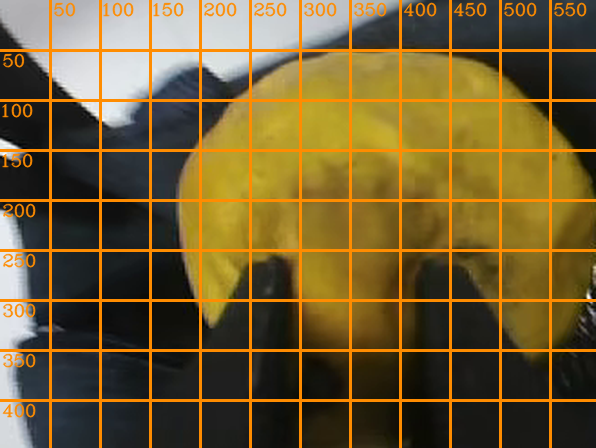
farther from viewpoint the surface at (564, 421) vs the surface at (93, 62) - the surface at (93, 62)
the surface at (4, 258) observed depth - 436 millimetres
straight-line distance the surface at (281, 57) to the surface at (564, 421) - 339 millimetres
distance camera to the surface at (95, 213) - 218 millimetres
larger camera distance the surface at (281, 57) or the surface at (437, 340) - the surface at (281, 57)
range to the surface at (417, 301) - 106 millimetres
